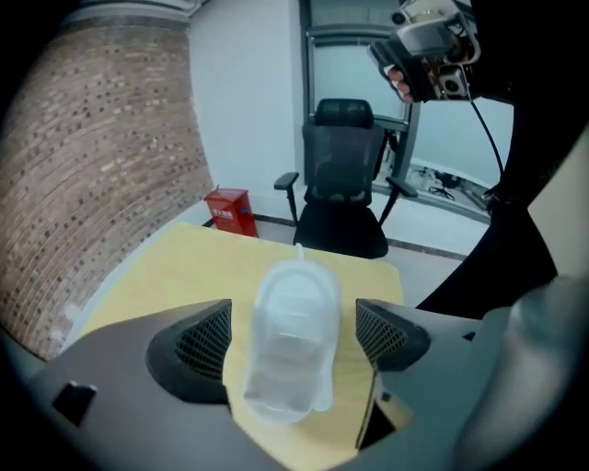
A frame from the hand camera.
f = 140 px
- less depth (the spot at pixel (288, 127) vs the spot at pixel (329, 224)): the spot at pixel (329, 224)
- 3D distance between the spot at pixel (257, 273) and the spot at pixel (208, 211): 169.2 cm
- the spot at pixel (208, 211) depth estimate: 153.5 cm
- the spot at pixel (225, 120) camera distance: 98.7 cm
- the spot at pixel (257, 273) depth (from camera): 21.6 cm
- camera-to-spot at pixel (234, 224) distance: 107.7 cm
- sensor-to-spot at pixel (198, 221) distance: 142.3 cm
